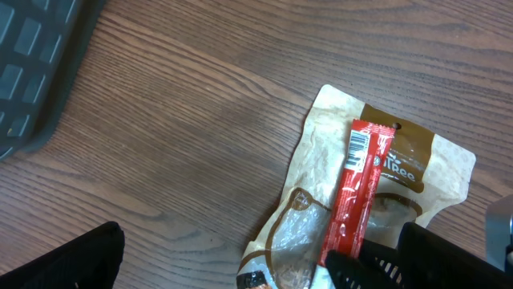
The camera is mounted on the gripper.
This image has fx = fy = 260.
Query: To push the packet near (428, 164) aside, should the gripper travel along the right or left part of the frame? Format: JSON
Result: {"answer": "right"}
Query: If you read the photo like a line of English text, does the packet near (428, 164) come before or after the middle? Format: JSON
Result: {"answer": "after"}
